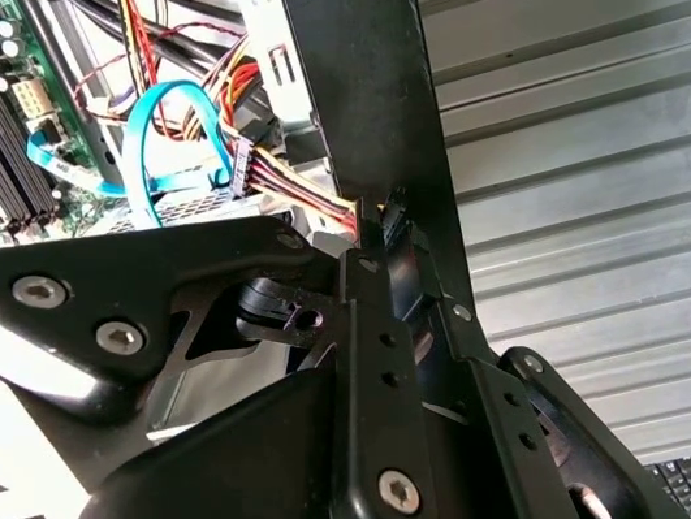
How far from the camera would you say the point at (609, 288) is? about 38.6 centimeters
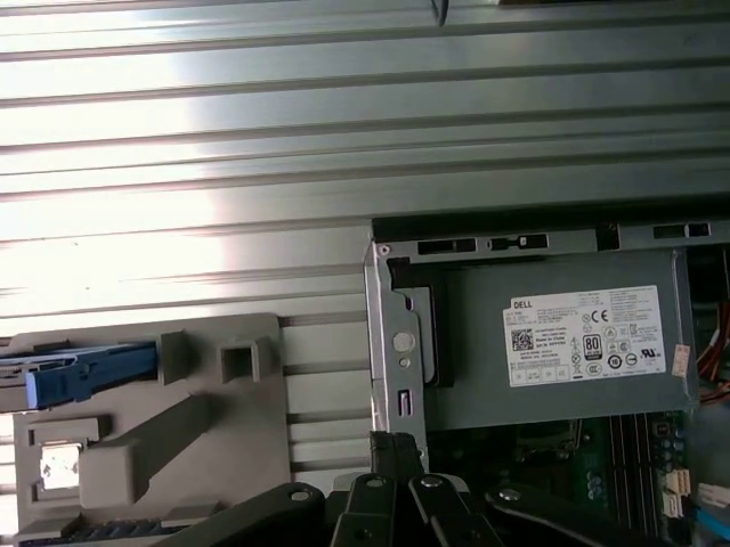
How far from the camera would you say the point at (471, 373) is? about 21.5 centimeters
